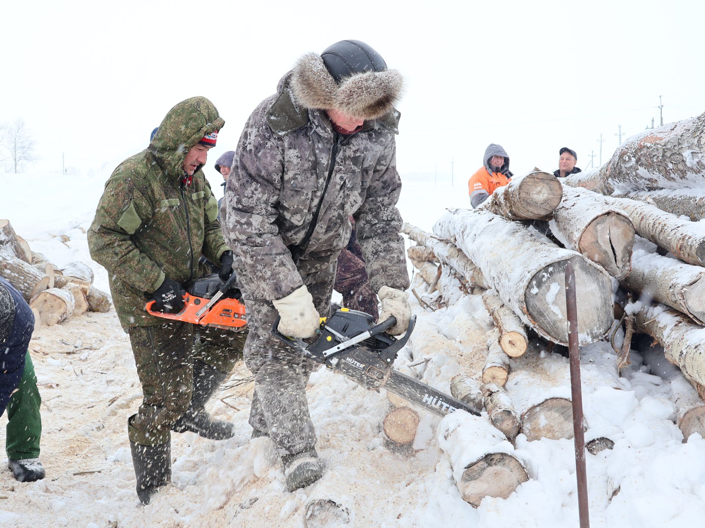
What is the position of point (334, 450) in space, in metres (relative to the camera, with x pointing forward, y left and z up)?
(2.61, 0.09, -0.99)

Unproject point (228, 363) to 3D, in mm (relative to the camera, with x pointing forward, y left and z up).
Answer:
(3334, 839, -675)

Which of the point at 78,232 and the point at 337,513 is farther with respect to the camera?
the point at 78,232

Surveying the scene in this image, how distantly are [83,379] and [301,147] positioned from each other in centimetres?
393

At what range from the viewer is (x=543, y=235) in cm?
319

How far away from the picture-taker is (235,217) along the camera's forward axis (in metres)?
2.20

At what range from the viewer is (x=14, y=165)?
35.9m

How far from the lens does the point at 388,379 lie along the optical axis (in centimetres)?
230

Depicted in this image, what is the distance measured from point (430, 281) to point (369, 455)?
463 centimetres

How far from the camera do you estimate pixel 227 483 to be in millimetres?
2654

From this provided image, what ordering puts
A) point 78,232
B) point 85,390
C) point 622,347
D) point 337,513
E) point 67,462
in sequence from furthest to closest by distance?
1. point 78,232
2. point 85,390
3. point 67,462
4. point 622,347
5. point 337,513

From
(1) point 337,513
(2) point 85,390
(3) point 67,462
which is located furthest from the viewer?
(2) point 85,390

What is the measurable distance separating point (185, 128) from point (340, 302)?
3728 millimetres

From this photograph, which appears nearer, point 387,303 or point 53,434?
point 387,303

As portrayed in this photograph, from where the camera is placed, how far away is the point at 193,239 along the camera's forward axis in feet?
9.53

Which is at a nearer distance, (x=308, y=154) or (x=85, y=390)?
(x=308, y=154)

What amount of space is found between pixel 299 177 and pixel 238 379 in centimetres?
281

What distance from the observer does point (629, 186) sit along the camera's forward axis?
3.87 meters

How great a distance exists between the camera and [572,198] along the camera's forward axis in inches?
114

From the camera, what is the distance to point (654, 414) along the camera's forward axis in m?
2.17

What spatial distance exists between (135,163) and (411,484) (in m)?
2.14

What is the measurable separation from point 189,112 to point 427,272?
5071 millimetres

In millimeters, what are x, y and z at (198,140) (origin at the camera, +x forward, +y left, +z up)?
(2682, 837, 671)
